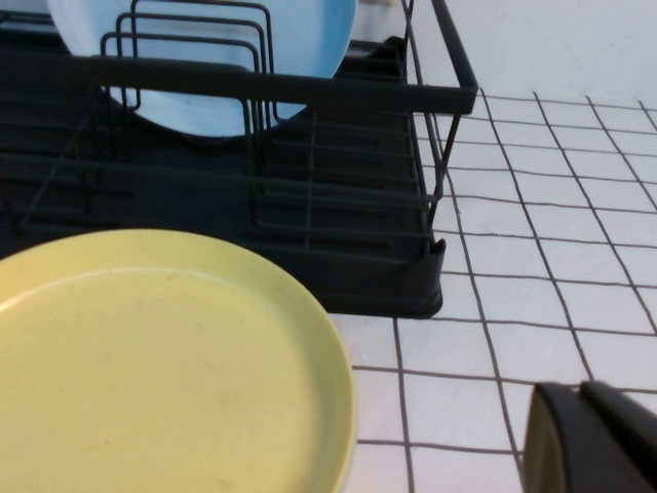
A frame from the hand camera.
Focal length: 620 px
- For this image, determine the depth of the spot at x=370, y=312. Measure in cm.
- Somewhere near 35.2 centimeters.
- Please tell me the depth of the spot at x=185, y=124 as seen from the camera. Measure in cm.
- I'd say 42.9 centimeters.
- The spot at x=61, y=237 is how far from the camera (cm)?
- The spot at x=61, y=237 sits about 34.9 centimeters away.
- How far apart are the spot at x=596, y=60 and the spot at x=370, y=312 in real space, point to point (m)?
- Somewhere around 0.378 meters.
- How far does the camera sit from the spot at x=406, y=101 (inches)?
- About 10.6 inches from the camera.
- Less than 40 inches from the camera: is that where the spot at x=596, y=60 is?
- yes
